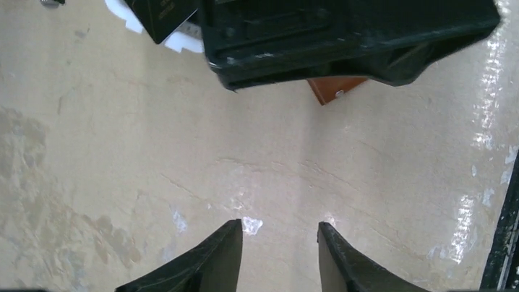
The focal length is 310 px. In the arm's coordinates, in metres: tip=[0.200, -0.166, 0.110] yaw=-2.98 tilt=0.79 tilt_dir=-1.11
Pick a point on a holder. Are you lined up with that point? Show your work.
Holder: at (337, 88)
Spot straight below the gripper: (320, 195)
Error right in the image ≈ 0.013 m
Error up in the image ≈ 0.080 m
Image right, in the arm's axes = (cos(yaw), sin(yaw)) = (cos(-2.98), sin(-2.98)) = (-0.987, -0.161)
Image up, in the arm's axes = (-sin(yaw), cos(yaw)) = (0.161, -0.987)
Move = error right · image right + error up · image up = 0.013 · (-0.987, -0.161) + 0.080 · (0.161, -0.987) = (0.000, -0.081) m
Target = tip + move = (0.200, -0.166) + (0.000, -0.081) = (0.200, -0.247) m
Length of the move = √(0.000² + (-0.081)²) = 0.081 m
Lined up (within 0.02 m)? 0.081 ≥ 0.02, so no
